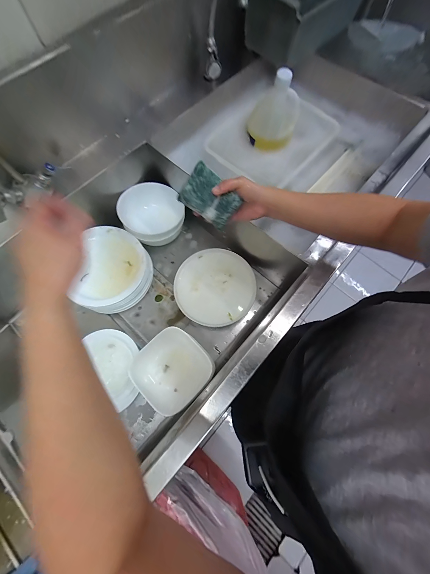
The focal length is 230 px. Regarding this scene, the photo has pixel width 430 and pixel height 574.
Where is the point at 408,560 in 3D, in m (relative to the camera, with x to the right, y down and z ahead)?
(0.095, 0.135, 0.111)

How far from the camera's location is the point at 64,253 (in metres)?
0.22

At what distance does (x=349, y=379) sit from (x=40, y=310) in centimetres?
27.3

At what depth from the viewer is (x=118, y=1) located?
1.612 ft

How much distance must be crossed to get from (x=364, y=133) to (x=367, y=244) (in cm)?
59.3

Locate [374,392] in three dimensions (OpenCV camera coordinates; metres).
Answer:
(0.125, 0.082, 0.176)

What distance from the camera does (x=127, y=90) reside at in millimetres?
564

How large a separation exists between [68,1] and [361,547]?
2.800ft

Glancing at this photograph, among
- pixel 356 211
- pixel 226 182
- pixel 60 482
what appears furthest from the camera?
pixel 226 182

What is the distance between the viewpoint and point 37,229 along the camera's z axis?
21.4 cm

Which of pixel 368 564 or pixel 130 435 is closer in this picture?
pixel 368 564

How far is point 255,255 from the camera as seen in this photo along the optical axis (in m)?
0.65

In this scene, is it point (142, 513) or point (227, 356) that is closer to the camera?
point (142, 513)

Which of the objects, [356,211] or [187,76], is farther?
[187,76]

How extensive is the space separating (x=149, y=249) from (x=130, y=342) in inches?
11.36

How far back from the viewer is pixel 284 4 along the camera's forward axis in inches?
21.41

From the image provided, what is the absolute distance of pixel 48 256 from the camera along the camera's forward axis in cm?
21.0

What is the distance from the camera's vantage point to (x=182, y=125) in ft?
2.17

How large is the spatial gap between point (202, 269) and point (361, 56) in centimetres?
99.3

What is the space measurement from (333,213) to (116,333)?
22.45 inches

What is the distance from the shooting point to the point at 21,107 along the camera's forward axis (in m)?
0.49

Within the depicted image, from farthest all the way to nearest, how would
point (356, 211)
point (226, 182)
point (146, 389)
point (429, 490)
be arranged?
point (146, 389), point (226, 182), point (356, 211), point (429, 490)

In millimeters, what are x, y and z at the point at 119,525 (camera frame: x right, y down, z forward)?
(-62, 156, 147)
